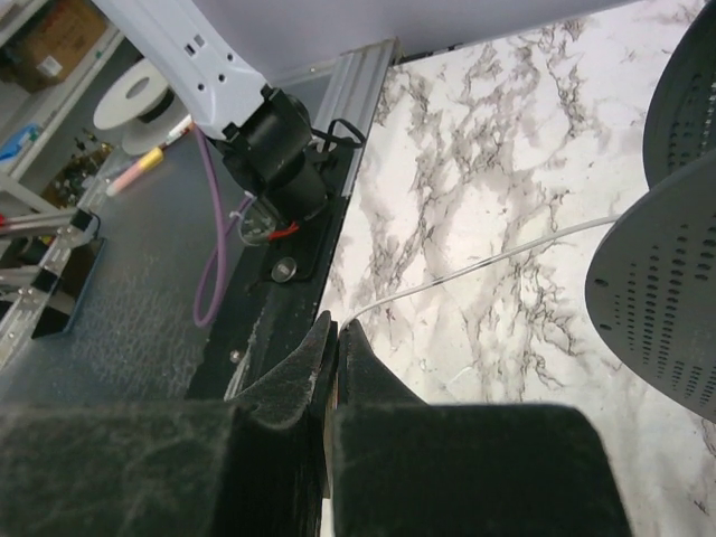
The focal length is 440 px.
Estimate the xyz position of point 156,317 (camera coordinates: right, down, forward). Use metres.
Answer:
(-0.249, 0.055, 0.528)

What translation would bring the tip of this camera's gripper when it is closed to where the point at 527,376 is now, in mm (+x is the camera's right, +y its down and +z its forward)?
(125, 55, 163)

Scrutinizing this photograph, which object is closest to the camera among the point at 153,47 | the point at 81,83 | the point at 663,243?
the point at 663,243

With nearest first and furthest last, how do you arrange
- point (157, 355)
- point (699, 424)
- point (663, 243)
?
point (663, 243), point (699, 424), point (157, 355)

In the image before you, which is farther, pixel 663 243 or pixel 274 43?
pixel 274 43

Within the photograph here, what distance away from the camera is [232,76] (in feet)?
1.171

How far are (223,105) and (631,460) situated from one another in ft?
1.267

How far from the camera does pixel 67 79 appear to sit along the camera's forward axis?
1.996 metres

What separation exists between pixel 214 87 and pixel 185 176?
1.187 ft

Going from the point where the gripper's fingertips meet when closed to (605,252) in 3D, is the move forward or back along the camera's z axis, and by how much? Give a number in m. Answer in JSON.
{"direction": "back", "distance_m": 0.039}

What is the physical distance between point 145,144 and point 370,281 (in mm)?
581

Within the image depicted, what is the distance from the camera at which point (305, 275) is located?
448mm

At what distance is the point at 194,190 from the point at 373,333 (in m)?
0.403

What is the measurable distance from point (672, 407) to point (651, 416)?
13mm

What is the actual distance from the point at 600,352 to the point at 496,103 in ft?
0.956

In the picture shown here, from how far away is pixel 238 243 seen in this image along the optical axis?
0.531 m

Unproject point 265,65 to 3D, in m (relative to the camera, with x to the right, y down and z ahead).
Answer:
(-0.156, -0.335, 0.708)

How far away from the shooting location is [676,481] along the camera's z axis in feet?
0.814

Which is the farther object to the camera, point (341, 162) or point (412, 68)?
point (412, 68)

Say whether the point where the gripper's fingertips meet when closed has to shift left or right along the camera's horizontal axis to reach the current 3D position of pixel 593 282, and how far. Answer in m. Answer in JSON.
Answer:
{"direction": "right", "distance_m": 0.072}

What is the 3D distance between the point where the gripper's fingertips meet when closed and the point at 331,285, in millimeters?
288

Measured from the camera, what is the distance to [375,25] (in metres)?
0.610

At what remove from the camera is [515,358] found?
0.323 meters

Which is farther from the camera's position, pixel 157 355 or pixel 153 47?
pixel 157 355

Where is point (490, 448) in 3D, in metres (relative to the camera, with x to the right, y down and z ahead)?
(0.009, 0.013, 0.032)

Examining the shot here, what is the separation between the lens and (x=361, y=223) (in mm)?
463

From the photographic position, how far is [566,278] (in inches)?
13.27
